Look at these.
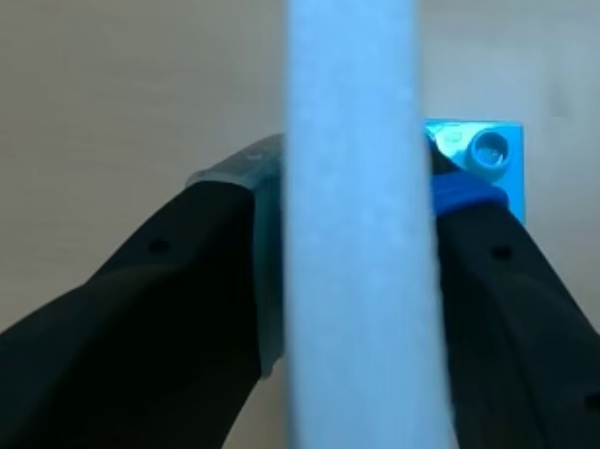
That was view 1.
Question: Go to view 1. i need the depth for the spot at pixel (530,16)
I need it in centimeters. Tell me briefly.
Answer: Approximately 22.6 centimeters.

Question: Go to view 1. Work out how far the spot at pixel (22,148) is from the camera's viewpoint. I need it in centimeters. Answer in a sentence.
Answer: I'd say 21.8 centimeters.

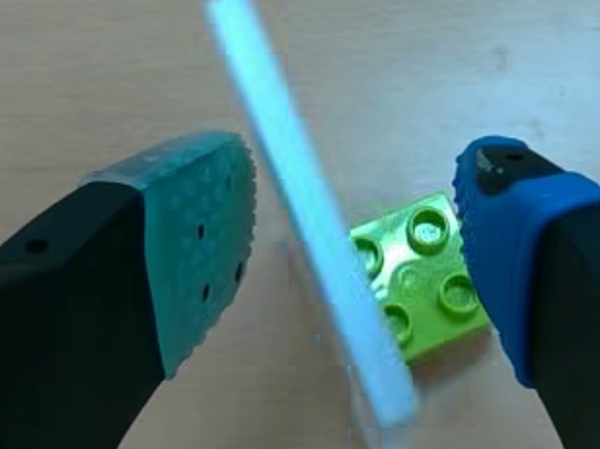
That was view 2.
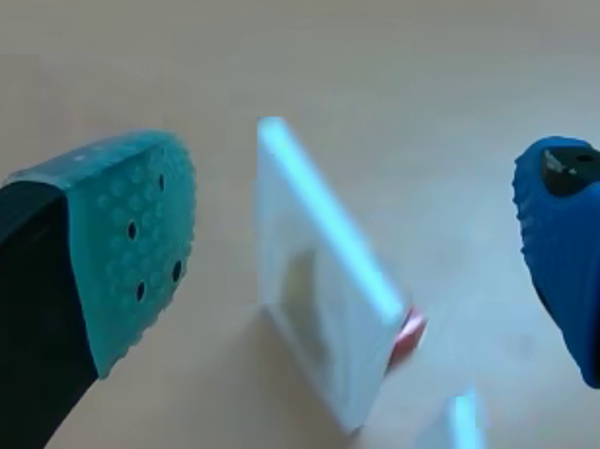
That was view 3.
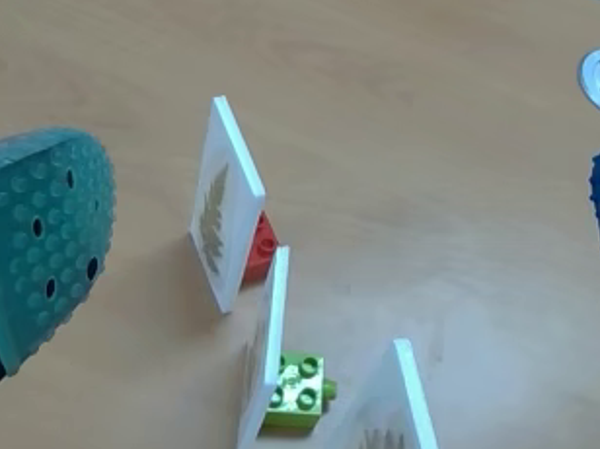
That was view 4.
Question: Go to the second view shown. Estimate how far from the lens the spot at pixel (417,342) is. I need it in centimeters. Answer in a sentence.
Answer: It's 16.8 centimeters away.

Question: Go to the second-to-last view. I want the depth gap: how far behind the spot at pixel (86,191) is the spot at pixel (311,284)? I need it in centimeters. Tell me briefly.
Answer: Around 9.2 centimeters, I think.

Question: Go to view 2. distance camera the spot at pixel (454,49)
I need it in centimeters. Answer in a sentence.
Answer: The depth is 20.9 centimeters.

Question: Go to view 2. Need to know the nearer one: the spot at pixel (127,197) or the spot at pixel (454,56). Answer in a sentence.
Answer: The spot at pixel (127,197) is closer to the camera.

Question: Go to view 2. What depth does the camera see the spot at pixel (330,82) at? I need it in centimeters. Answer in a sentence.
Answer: That's 21.1 centimeters.

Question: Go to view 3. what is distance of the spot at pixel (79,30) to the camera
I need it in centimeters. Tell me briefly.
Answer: Maybe 34.4 centimeters.

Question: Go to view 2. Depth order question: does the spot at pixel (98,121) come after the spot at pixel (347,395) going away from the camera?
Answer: yes

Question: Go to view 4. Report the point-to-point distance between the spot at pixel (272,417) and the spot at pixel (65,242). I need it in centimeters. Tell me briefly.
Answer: Looks like 29.1 centimeters.

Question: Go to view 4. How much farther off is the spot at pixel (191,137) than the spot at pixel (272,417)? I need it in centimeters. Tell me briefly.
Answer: Something like 9.7 centimeters.

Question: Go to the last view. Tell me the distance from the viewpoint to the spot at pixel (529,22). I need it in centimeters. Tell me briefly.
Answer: About 60.3 centimeters.

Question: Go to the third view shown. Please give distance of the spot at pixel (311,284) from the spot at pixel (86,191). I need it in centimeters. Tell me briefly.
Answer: Somewhere around 10.0 centimeters.

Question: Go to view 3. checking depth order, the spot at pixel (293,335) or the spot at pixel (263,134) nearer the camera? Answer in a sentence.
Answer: I'd say the spot at pixel (263,134).

